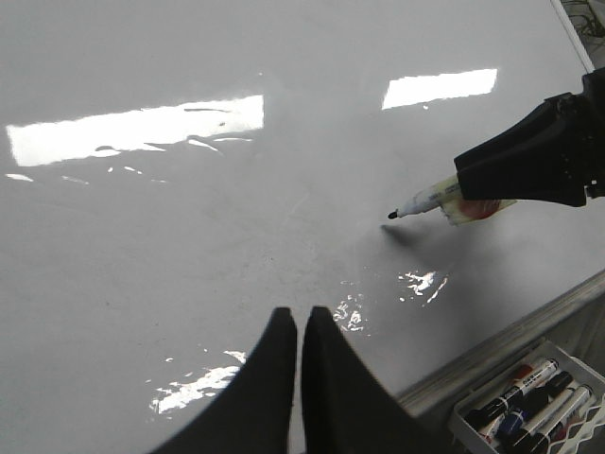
Answer this for the image: pixel (404, 146) closer to the camera than pixel (282, 409)? Write 1 for yes and 0 for no.
=> 0
Compute the depth of pixel (349, 429) in camera coordinates. Report lengths in cm.
=> Approximately 6.5 cm.
Which is closer to where the photo was taken from, pixel (421, 286) or pixel (46, 375)?
=> Pixel (46, 375).
Estimate the camera's range to pixel (257, 179). Report lengths in cm.
=> Approximately 30.6 cm.
